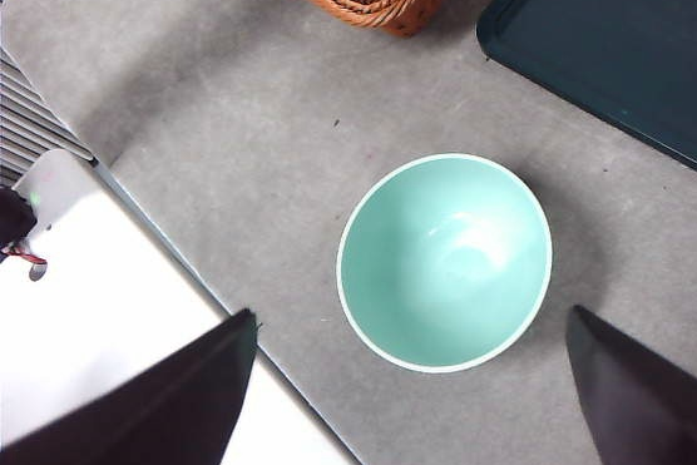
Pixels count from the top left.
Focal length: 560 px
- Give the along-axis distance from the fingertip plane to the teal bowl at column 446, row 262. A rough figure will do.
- 21 centimeters
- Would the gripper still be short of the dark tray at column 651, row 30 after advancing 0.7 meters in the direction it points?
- No
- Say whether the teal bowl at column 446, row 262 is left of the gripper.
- No
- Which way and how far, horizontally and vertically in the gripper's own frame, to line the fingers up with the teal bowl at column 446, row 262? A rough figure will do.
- Right by 2 centimeters, down by 10 centimeters
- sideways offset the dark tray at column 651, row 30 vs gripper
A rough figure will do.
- Right by 15 centimeters
